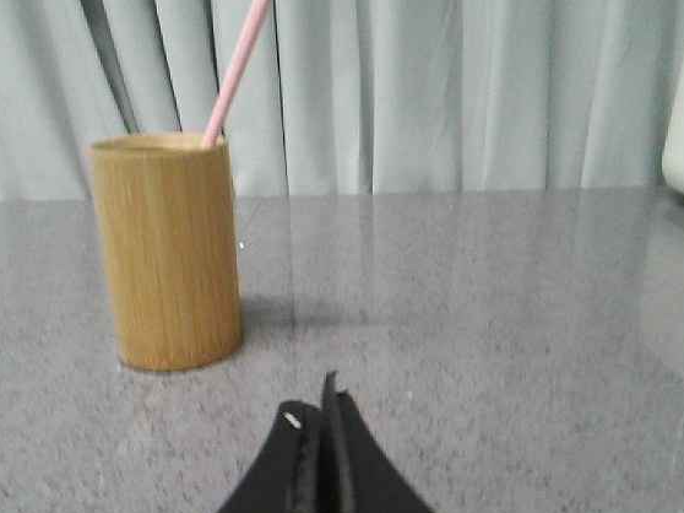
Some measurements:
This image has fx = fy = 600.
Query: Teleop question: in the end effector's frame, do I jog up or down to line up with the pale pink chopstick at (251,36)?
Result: up
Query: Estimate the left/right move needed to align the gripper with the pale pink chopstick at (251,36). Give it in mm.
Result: left by 33 mm
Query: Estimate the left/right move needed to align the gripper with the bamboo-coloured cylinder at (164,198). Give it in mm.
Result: left by 82 mm
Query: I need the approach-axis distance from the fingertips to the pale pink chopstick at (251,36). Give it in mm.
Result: 239 mm
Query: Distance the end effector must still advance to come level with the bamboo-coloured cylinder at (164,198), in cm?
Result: 22.6 cm
